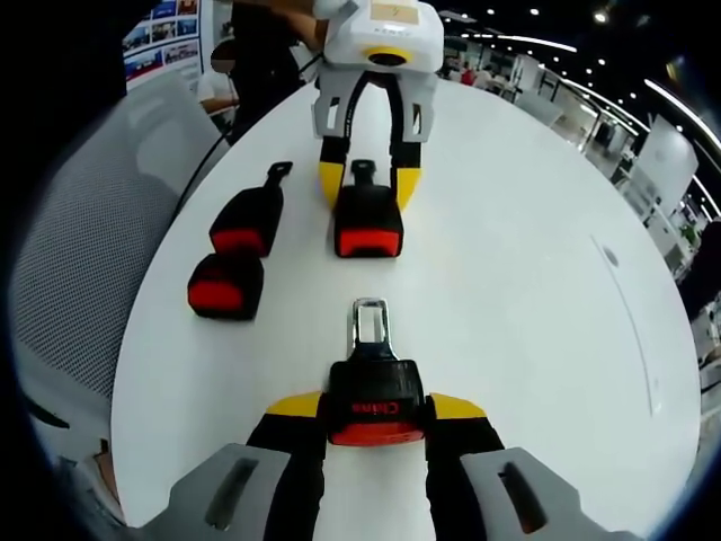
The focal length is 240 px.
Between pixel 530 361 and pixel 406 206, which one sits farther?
pixel 406 206

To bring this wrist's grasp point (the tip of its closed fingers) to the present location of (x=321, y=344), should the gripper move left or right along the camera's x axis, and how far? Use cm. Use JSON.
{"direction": "left", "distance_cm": 3.5}

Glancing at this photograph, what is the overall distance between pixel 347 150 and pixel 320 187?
71 millimetres

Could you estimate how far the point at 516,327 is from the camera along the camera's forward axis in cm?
16.3

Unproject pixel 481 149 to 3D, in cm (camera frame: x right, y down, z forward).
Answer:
(20.5, -23.4, 35.4)

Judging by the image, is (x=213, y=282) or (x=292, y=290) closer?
(x=213, y=282)

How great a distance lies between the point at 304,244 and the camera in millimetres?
196

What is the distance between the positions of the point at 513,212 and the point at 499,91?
4887 millimetres

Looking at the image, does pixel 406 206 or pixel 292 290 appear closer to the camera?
pixel 292 290

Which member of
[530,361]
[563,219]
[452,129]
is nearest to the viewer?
[530,361]

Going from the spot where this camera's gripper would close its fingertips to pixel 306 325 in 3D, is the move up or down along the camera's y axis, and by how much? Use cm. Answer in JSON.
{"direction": "up", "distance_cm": 3.0}

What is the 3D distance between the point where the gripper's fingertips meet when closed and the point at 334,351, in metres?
0.04

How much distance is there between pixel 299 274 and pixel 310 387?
0.09 m

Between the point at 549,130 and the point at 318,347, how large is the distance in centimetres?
129.0

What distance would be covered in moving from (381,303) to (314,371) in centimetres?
6.4

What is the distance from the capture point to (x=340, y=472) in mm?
104

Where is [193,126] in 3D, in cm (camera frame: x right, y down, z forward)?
(-27.9, -24.0, 24.3)

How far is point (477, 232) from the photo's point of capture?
22.0 cm

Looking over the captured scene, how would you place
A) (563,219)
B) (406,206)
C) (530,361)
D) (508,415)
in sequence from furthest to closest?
(563,219) > (406,206) > (530,361) > (508,415)

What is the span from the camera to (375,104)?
0.46 meters

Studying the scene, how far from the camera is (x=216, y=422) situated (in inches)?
4.35

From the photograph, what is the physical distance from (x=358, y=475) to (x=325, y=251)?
0.17m

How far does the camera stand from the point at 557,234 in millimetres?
238

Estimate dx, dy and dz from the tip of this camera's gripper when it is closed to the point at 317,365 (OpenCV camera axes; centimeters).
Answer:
(-3.7, -0.7, 1.6)

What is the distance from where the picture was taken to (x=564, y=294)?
186 mm

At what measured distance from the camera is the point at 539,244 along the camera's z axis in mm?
223

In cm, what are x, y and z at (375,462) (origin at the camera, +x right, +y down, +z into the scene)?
(0.4, 10.8, 10.9)
